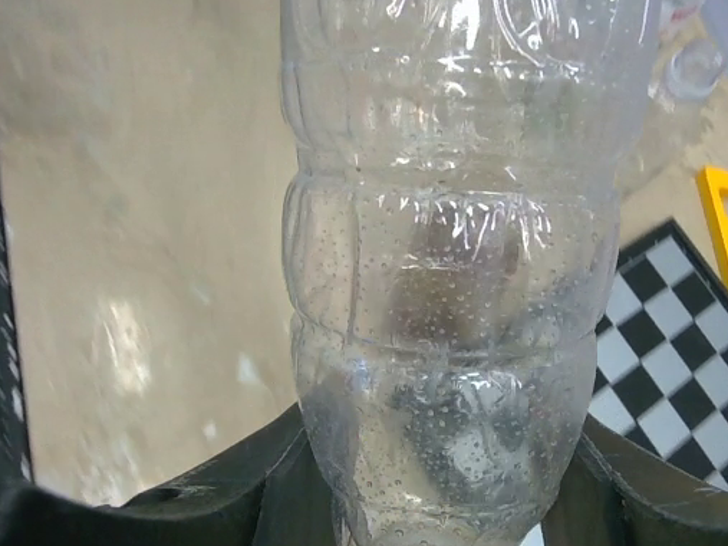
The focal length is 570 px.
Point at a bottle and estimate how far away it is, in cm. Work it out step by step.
Location: (692, 71)
Edge pixels: (646, 183), (703, 39)
Size in pixels = sqrt((703 - 646)**2 + (183 - 39)**2) = 155 px
Real size ~ 9.8 cm
Distance = focal length * real size / size in pixels = 570 * 9.8 / 155 = 36.0 cm
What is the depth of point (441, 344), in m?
0.08
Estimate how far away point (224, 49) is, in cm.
48.1
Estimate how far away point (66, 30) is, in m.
0.45
